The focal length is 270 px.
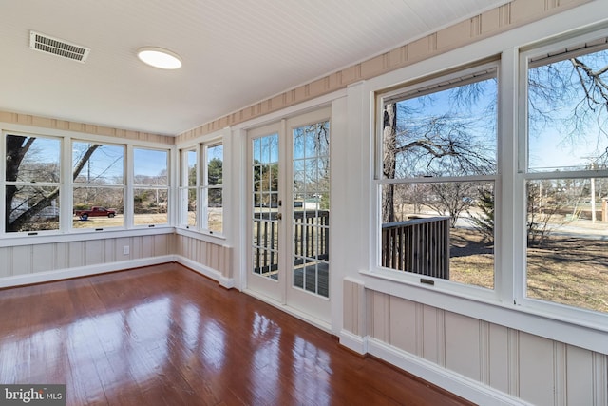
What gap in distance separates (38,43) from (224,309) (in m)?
2.86

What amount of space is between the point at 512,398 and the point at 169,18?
125 inches

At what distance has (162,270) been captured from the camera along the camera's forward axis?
15.2ft

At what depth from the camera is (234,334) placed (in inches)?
99.4

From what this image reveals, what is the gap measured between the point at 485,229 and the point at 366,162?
0.99m

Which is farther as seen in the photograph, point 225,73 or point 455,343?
point 225,73

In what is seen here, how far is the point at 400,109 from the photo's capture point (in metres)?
2.19

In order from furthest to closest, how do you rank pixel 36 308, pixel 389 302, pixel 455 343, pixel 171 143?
1. pixel 171 143
2. pixel 36 308
3. pixel 389 302
4. pixel 455 343

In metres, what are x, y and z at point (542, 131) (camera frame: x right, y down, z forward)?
(1.41, -0.42, 1.57)

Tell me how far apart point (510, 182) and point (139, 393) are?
2.72 meters

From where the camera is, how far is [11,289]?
11.9ft

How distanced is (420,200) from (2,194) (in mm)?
5307

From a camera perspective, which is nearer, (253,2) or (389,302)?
(253,2)

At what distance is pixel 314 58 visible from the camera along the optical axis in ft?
7.34

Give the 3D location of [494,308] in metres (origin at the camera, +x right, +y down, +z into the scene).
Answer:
(1.16, 0.64, 1.62)

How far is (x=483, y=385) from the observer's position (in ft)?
5.52

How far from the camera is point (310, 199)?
9.33 feet

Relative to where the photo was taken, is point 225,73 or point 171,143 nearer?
point 225,73

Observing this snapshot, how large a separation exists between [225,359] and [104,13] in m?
2.57

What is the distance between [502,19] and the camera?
1594 millimetres

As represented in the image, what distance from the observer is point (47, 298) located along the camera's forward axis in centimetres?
334

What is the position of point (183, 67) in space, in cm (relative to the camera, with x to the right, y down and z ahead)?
(-107, -121, 236)

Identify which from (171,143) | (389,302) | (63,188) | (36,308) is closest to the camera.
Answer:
(389,302)
